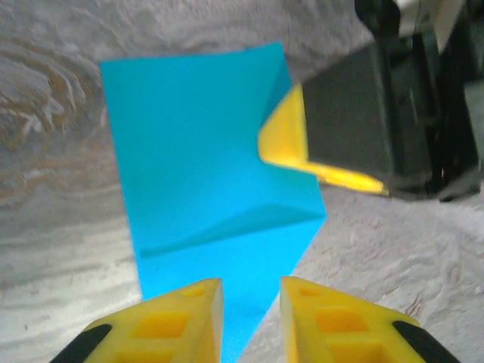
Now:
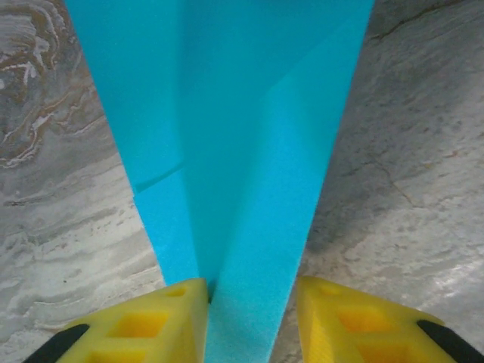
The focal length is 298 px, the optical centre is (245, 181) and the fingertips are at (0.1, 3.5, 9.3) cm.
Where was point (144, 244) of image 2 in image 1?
[123, 296]
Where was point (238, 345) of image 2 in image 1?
out of view
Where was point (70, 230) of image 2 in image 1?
[46, 278]
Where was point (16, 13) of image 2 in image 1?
[30, 65]
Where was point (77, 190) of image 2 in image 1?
[63, 243]
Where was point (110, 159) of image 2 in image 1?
[105, 224]
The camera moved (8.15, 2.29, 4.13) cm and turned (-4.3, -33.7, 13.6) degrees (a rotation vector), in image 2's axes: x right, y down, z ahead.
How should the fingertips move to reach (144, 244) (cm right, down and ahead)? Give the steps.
Match in image 1: (123, 296)
Lens distortion: small
Corrected for the turn = (123, 296) rotated by (4.3, 33.7, -13.6) degrees = (331, 271)
Shift in x = 331 - 144 = 187 px
Pixels from centre = 331 - 245 = 86 px
Depth = (focal length * move right - pixels from centre * move ahead) / shift = (298 * 8.15 - 86 * 4.13) / 187 = (2428.7 - 355.18) / 187 = 2073.52 / 187 = 11.1 cm
Right of the camera = (x - centre x) * depth / focal length = (144 - 245) * 11.1 / 298 = -3.8 cm
Down from the camera = (y - centre y) * depth / focal length = (244 - 181) * 11.1 / 298 = 2.3 cm
From the fingertips = (right, down, depth) - fingertips = (-3.8, 2.3, 11.1) - (0.1, 3.5, 9.3) = (-3.9, -1.2, 1.8) cm
Would the fingertips close on that exact spot? no
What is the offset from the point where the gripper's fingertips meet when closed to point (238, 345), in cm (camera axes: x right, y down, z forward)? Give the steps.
Match in image 1: out of view, so can't triangulate
Depth by eye ~ 9.5 cm
Right of the camera = (x - centre x) * depth / focal length = (238 - 245) * 9.5 / 298 = -0.2 cm
Down from the camera = (y - centre y) * depth / focal length = (345 - 181) * 9.5 / 298 = 5.2 cm
From the fingertips = (right, down, depth) - fingertips = (-0.2, 5.2, 9.5) - (0.1, 3.5, 9.3) = (-0.3, 1.7, 0.2) cm
Would the fingertips close on that exact spot? maybe
